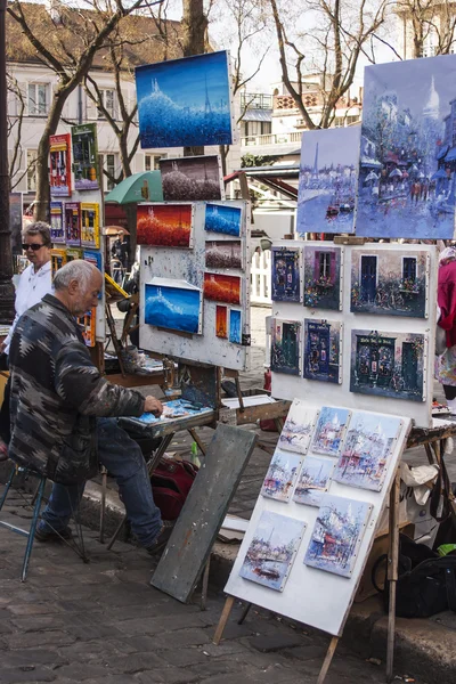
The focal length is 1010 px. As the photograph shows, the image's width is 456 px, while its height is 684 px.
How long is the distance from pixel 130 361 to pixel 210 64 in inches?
84.9

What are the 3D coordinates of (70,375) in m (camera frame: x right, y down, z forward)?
(-0.72, 0.15, 4.61)

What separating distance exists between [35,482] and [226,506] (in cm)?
259

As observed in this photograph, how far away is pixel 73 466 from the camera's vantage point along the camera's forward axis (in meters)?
4.84

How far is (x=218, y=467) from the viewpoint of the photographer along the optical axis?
4734 mm

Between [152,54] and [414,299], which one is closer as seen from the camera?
[414,299]

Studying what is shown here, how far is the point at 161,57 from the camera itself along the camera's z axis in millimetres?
25906

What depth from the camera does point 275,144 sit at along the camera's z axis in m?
41.6

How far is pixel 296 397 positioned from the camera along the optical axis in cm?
444

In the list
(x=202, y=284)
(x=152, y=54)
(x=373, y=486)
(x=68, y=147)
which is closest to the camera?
(x=373, y=486)

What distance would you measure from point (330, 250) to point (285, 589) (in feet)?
4.60

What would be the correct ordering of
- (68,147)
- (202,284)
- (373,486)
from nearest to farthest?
(373,486), (202,284), (68,147)

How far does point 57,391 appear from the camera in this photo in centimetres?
470

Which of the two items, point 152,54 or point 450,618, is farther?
point 152,54

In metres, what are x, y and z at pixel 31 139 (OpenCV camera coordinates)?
(-8.98, -9.24, 46.03)

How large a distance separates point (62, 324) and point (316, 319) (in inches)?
48.7

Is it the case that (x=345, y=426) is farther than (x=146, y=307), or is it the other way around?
(x=146, y=307)

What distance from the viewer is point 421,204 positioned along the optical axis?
401 cm

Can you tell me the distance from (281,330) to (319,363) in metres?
0.29

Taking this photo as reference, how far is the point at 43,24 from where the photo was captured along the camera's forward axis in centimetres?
2266

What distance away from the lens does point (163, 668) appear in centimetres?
390

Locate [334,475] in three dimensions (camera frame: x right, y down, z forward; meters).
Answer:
(0.42, 0.53, 4.01)

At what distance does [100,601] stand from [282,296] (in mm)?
1634
